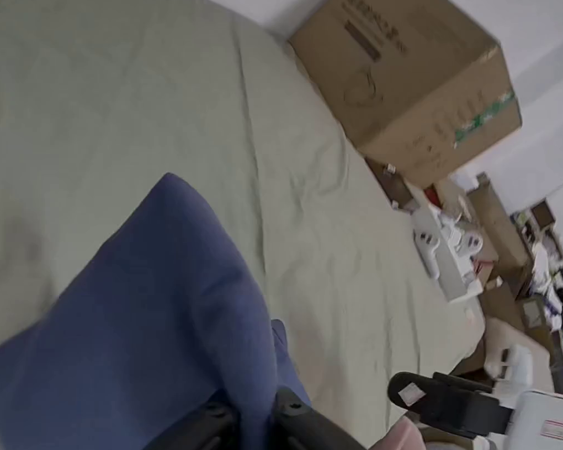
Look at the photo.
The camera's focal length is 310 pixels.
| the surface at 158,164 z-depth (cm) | 33.8 |
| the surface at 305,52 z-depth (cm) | 100.9 |
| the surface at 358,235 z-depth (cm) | 56.8 |
